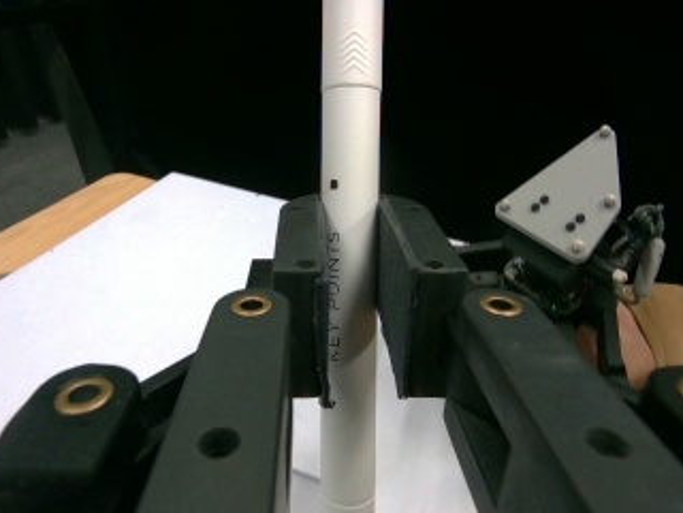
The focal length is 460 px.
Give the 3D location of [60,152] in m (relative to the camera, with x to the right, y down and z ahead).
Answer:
(-1.284, -0.474, 2.044)

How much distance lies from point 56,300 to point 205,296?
12.6cm

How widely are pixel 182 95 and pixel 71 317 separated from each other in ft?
2.837

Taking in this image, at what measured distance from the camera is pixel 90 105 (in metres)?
1.302

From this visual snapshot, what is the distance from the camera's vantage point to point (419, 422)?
0.322 m

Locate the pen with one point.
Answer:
[351,161]

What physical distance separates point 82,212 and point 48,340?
0.234m

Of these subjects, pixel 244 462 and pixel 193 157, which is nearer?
pixel 244 462

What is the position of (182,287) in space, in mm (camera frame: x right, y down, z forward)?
(-144, 28, 411)

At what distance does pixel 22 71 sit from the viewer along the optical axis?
2.054m

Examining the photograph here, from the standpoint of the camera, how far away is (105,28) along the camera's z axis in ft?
3.747

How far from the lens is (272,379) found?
2.32 inches

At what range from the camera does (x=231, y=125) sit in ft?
3.412

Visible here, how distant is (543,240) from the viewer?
0.242 metres

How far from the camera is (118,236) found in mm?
464

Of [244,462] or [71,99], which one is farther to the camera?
[71,99]

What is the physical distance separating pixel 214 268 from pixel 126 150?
3.528ft

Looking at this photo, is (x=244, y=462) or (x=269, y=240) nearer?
(x=244, y=462)
